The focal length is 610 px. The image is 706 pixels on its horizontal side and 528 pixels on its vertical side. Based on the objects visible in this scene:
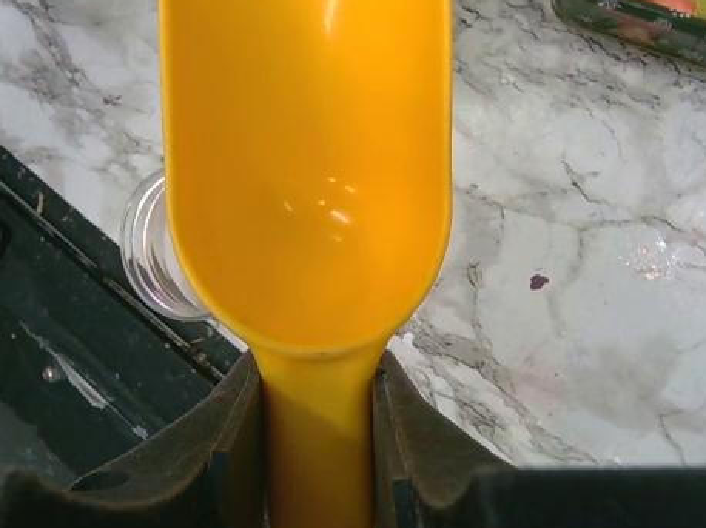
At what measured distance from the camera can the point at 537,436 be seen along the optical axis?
1.039 ft

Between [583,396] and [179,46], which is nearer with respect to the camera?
[179,46]

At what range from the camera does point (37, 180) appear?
431mm

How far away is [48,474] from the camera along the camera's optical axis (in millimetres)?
425

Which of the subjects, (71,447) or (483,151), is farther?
(71,447)

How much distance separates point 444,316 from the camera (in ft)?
1.084

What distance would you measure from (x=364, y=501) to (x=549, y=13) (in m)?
0.271

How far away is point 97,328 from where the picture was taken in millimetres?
409

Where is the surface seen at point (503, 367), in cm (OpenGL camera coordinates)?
(8.0, -5.5, -32.1)

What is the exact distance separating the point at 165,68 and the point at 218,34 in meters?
0.014

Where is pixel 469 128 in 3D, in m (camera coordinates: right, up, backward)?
(0.061, 0.072, -0.322)

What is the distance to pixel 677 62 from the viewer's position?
29.0cm

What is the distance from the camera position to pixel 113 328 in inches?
15.97

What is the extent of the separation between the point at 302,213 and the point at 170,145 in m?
0.033

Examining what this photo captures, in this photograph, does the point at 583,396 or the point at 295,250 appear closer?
the point at 295,250

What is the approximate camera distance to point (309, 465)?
0.402ft

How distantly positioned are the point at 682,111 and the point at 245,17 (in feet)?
0.791

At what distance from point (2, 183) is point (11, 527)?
489 mm

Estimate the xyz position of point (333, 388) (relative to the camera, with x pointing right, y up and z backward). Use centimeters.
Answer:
(-0.4, -2.5, -12.1)

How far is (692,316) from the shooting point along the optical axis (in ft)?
0.954

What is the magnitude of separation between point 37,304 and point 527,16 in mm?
367

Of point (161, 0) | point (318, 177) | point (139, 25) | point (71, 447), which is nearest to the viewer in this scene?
point (161, 0)

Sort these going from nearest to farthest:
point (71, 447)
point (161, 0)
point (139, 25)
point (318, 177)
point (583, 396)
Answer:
point (161, 0)
point (318, 177)
point (583, 396)
point (139, 25)
point (71, 447)
